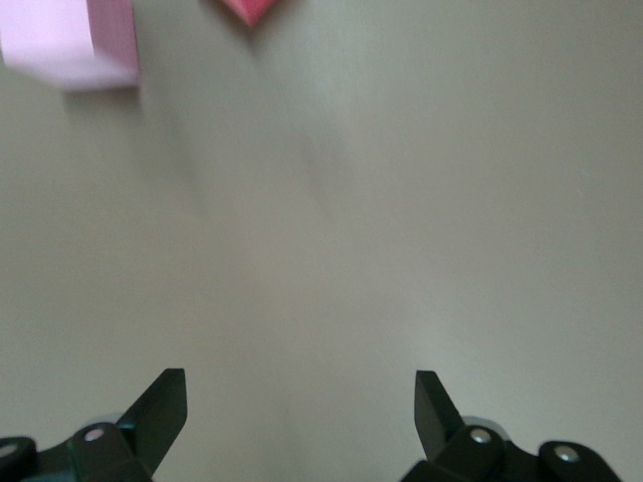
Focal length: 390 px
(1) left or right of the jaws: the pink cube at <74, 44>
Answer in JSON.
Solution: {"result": "left"}
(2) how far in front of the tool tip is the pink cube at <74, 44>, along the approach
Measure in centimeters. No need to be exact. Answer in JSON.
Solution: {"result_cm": 10}
